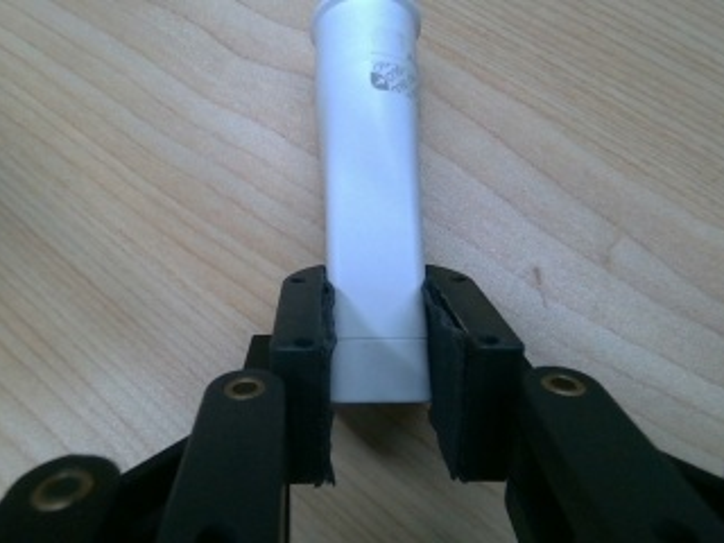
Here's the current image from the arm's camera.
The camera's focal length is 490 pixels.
Of the white tube located at 372,193 and pixel 125,283, the camera is farther from pixel 125,283.
The camera sees pixel 134,410 at a depth of 10.5 centimeters.
From the viewpoint of this photo, pixel 290,369 is 6.8 centimeters away.
From the viewpoint of this photo, pixel 716,317 is 11.9 centimeters away.
The range from the camera to pixel 521,225 is 12.2 centimeters.
Pixel 164,442 appears at a camera distance of 10.4 centimeters.
The depth at pixel 96,64 is 12.8 centimeters.
